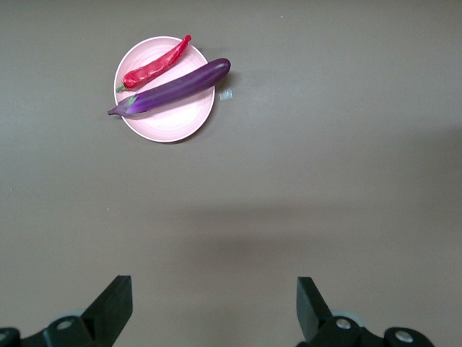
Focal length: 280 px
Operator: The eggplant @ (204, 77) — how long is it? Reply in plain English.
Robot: Taking its longest dimension, the eggplant @ (204, 77) measures about 23.1cm.
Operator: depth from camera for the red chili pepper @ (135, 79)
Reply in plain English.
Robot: The distance from the camera to the red chili pepper @ (135, 79) is 52.7cm.
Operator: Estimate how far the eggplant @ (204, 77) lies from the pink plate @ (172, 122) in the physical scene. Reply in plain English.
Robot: The actual distance between the pink plate @ (172, 122) and the eggplant @ (204, 77) is close to 11.4cm.
